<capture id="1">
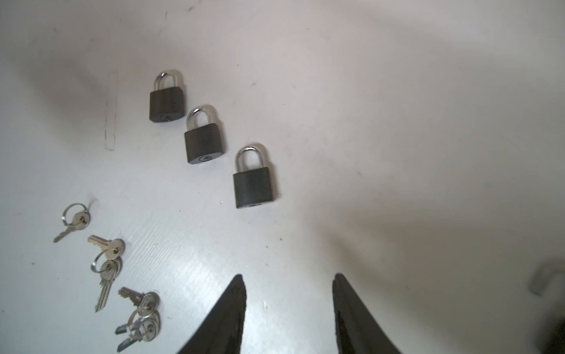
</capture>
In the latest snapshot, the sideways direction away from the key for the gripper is right.
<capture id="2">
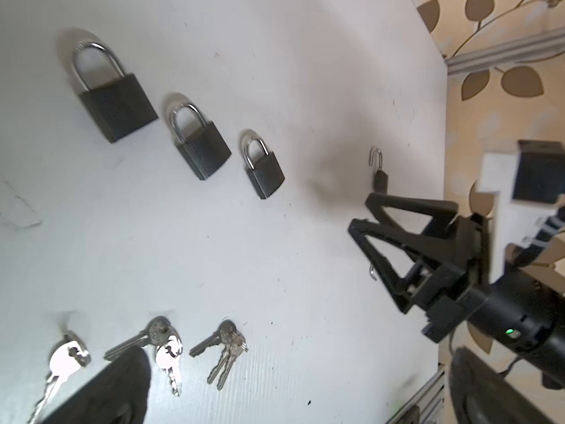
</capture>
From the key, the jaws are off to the right as seen in the photo.
